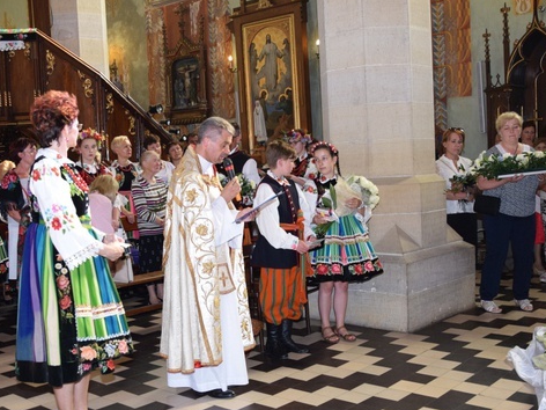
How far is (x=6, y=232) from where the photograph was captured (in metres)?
7.84

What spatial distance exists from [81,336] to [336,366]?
7.26 feet

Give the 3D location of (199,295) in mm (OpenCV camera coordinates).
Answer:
(-472, 583, 4544)

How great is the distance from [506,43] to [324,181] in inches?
269

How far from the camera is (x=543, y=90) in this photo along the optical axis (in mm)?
11142

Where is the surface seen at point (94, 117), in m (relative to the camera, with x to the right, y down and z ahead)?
(-2.18, -1.07, 8.60)

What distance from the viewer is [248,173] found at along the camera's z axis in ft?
24.2

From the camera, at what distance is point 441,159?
7.26m

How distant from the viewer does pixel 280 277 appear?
538 cm

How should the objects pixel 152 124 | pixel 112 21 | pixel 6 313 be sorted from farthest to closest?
1. pixel 112 21
2. pixel 152 124
3. pixel 6 313

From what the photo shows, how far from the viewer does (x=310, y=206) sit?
5610 millimetres

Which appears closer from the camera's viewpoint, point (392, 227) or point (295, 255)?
point (295, 255)

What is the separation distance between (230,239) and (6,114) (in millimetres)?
4687

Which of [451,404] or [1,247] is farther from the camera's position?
[1,247]

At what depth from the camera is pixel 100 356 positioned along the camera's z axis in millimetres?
3695

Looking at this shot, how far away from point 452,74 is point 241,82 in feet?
15.0

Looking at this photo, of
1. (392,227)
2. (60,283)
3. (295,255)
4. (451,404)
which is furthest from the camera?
(392,227)

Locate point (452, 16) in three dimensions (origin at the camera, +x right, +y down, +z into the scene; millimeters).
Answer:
(2962, -3107, 12227)

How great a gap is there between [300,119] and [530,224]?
26.1 feet

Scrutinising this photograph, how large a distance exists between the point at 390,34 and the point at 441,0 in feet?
21.7

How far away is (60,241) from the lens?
11.6 feet

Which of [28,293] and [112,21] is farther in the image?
[112,21]

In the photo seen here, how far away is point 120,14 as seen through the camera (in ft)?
58.2
